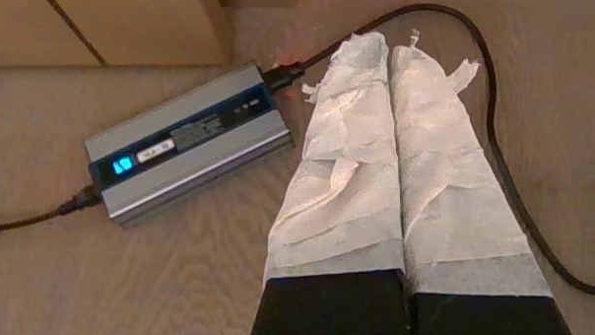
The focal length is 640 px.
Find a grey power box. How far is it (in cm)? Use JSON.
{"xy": [216, 128], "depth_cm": 70.6}
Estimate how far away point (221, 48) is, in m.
0.738
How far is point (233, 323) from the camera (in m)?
0.669
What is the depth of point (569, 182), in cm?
70.3
